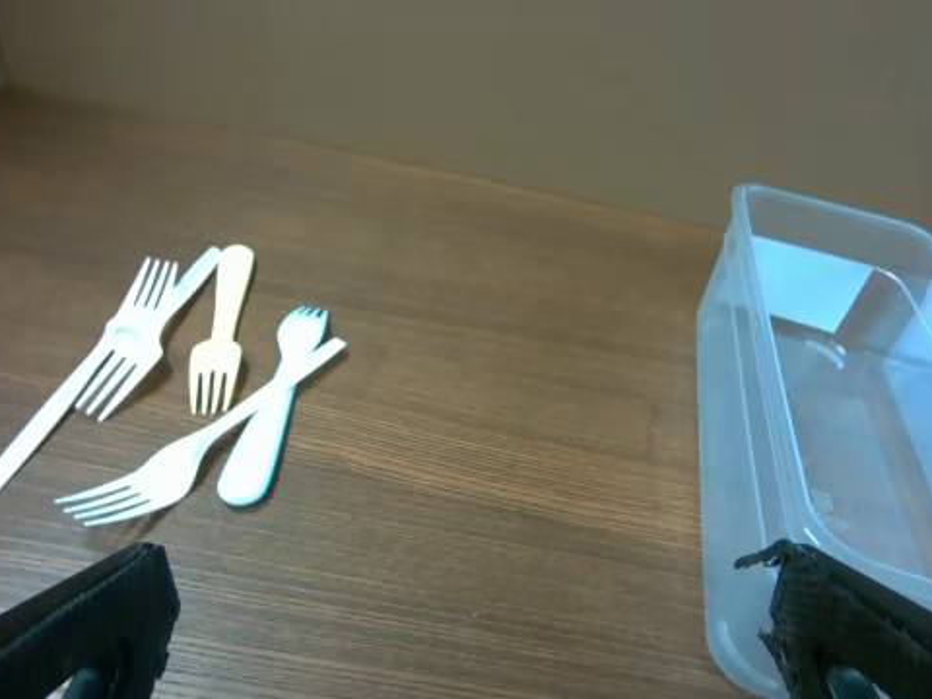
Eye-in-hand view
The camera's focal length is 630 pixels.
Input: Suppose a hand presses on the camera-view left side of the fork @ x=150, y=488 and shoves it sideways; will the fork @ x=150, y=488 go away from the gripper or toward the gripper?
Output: toward the gripper
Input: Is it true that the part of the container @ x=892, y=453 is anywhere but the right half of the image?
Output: no
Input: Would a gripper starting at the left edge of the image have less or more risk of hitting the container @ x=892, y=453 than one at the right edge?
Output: less
